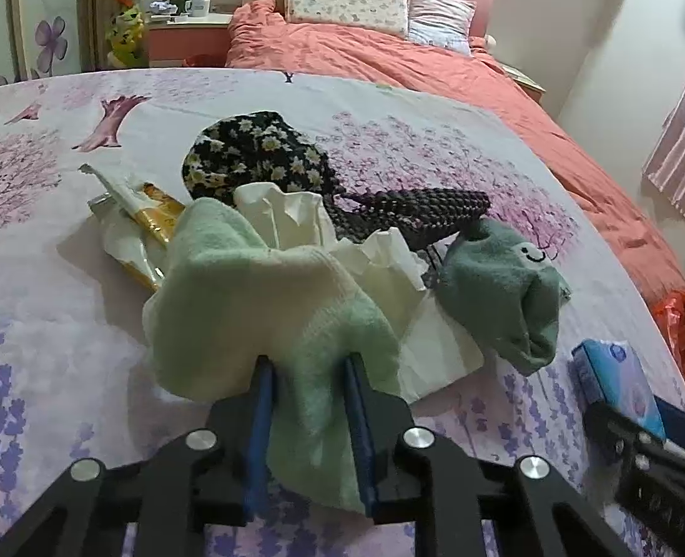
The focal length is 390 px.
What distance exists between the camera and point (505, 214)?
0.274 m

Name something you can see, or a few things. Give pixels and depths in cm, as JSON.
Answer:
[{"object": "yellow wrapper", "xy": [156, 218], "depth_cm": 15.7}, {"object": "grey-green sock", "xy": [506, 293], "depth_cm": 15.3}, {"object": "light green towel", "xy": [250, 305], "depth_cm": 10.4}, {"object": "black daisy-print fabric", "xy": [250, 162], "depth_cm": 18.1}]

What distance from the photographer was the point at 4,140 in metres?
0.207

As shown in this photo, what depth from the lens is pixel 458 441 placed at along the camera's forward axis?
0.148 metres

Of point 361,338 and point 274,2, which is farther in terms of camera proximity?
point 274,2

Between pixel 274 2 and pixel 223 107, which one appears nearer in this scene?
pixel 223 107

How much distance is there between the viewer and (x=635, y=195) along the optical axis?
2099mm

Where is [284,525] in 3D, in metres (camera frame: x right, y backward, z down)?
(-0.018, -0.111, 0.085)

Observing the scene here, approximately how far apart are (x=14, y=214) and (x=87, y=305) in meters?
0.097

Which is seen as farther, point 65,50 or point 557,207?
point 65,50

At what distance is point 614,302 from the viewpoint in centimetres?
24.2

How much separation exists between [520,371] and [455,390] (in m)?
0.031

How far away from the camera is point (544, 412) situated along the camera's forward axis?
167 mm

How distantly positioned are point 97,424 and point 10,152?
236mm

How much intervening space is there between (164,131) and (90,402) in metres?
0.208

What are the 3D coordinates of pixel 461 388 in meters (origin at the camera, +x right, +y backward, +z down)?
(0.055, -0.166, 0.050)

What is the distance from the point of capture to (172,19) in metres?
1.410

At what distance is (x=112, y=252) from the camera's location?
0.504 feet
